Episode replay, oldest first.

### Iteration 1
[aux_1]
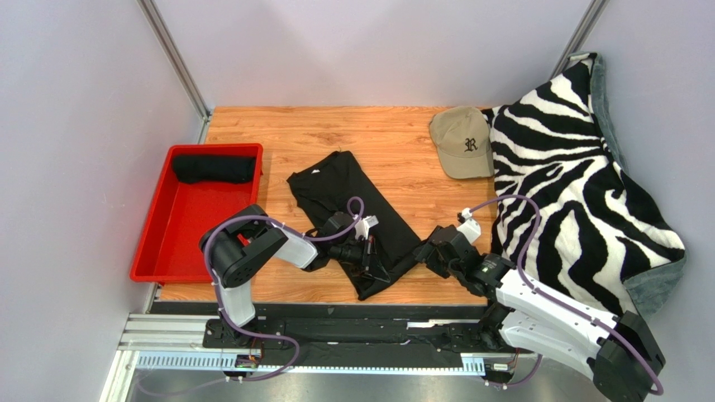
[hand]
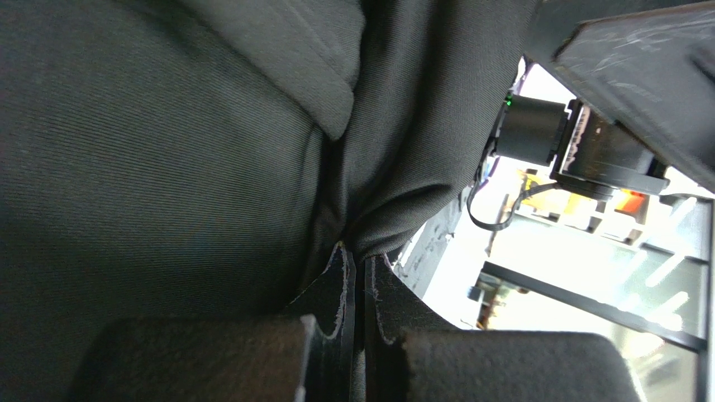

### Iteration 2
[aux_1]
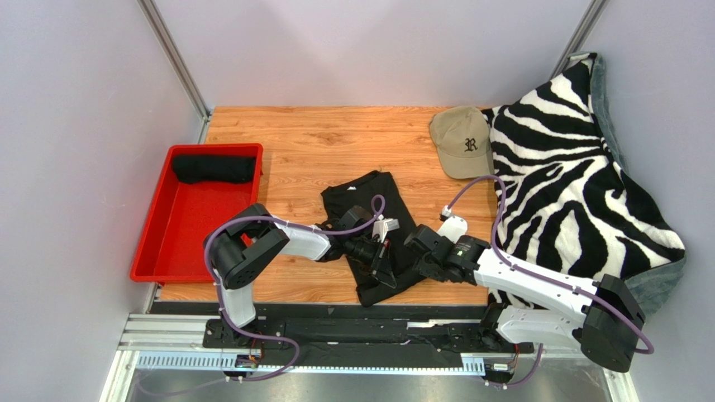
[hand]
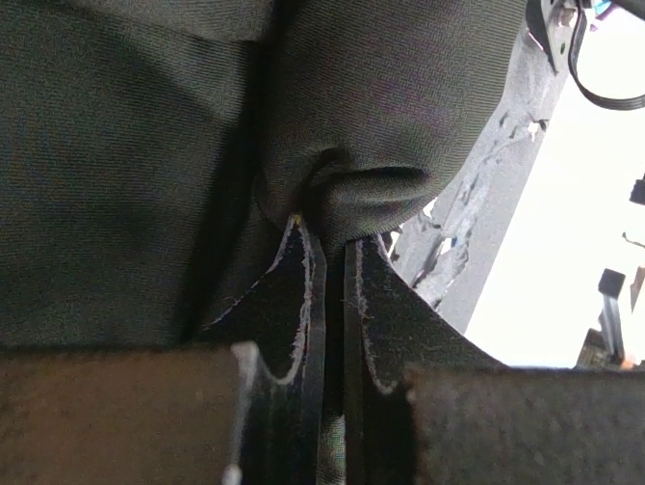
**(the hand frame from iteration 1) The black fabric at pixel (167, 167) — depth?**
About 80 mm from the camera.

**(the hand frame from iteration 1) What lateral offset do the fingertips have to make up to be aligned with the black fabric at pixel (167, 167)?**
42 mm left, approximately.

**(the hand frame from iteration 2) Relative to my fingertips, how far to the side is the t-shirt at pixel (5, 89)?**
That's 52 mm left.

